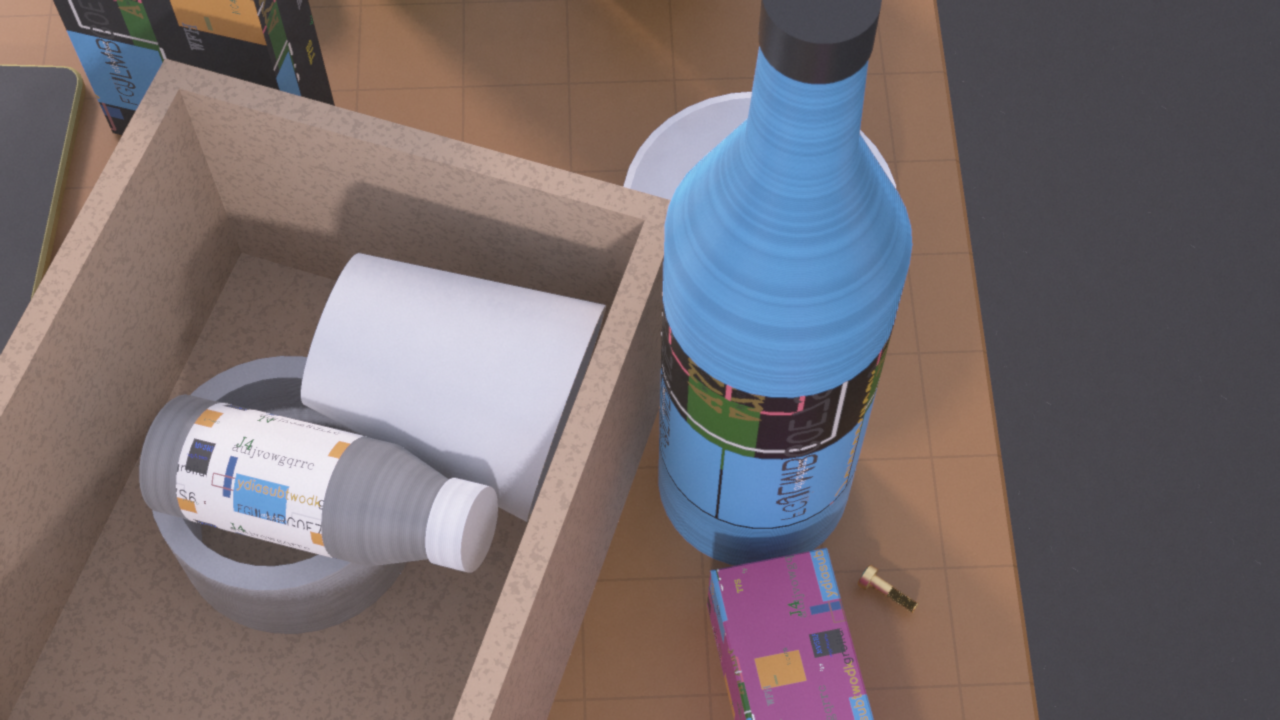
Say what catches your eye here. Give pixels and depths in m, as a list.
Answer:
- cup (453, 370): 0.619 m
- bottle (311, 487): 0.612 m

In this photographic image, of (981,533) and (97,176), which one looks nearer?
(981,533)

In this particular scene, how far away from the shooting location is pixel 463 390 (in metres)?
0.618

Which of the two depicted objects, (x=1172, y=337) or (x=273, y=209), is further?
(x=1172, y=337)

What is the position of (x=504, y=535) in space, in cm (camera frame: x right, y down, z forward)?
(-5.3, 6.8, 70.7)

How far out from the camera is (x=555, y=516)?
0.585 meters

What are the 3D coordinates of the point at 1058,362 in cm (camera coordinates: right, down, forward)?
(40.7, 0.2, 176.5)

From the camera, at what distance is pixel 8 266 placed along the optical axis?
75.6 centimetres

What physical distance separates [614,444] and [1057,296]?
4.045 ft

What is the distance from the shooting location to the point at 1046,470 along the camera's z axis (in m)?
1.712

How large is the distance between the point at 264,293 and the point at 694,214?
0.280m

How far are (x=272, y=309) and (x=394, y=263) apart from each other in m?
0.125

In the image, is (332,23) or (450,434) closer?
(450,434)

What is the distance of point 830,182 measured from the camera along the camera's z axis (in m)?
0.505

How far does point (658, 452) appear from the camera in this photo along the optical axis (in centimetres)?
72.7

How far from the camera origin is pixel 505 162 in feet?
2.123

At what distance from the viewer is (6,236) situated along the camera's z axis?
30.04 inches

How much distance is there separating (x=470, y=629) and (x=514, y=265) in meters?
0.140
